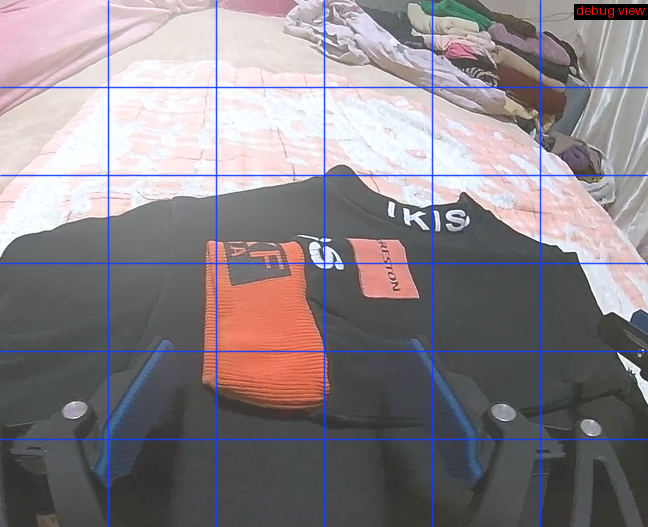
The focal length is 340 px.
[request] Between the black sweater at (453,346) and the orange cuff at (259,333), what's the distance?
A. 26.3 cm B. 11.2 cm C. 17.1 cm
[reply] B
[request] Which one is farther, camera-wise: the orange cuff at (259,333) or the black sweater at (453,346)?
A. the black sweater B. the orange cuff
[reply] A
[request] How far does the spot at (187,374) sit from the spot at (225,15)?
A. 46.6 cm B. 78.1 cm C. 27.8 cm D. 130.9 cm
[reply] D
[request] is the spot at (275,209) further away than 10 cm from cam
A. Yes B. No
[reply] A
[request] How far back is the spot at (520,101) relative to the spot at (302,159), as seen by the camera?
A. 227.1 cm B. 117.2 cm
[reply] B
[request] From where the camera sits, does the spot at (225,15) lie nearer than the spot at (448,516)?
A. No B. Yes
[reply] A
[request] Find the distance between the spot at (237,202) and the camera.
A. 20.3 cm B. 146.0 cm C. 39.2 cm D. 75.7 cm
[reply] A
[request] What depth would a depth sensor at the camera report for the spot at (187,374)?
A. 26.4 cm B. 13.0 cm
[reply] B
